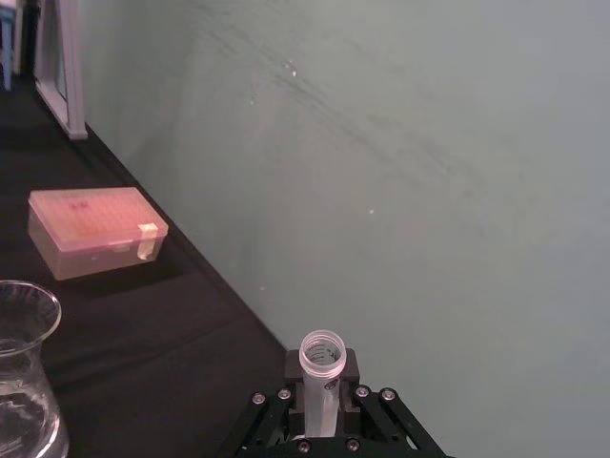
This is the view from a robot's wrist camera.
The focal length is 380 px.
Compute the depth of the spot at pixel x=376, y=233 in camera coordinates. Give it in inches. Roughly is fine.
29
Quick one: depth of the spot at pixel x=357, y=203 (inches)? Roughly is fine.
30
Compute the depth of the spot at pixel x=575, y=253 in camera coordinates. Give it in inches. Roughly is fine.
21
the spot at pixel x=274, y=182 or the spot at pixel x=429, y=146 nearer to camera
spot at pixel x=429, y=146
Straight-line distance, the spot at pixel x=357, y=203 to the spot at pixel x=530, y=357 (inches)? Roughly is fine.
16
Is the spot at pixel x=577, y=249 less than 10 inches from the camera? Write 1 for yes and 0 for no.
0
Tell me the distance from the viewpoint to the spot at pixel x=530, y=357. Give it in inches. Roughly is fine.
24
